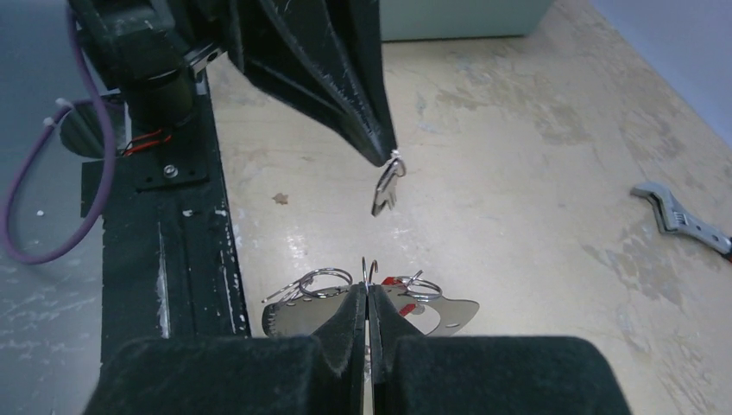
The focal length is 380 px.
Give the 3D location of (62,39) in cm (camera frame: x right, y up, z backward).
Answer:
(-38.7, 21.6, -46.2)

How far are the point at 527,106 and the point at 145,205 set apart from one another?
0.494m

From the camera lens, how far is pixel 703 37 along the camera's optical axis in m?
0.583

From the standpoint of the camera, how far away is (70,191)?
1.178 ft

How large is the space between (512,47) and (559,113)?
0.478 ft

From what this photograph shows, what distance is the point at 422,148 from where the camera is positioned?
1.512 feet

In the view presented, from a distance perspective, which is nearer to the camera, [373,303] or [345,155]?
[373,303]

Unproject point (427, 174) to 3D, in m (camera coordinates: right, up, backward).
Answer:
(0.064, 0.045, -0.442)

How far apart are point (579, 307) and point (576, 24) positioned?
1.776ft

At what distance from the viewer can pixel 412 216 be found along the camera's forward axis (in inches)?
16.11

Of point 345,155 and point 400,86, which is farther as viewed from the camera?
point 400,86

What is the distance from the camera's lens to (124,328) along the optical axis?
12.03 inches

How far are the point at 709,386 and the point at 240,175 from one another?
51.5cm

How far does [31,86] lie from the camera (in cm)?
41.7

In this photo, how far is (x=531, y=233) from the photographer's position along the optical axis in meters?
0.420

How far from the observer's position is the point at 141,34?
0.989 ft

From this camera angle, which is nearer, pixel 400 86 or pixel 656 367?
pixel 656 367
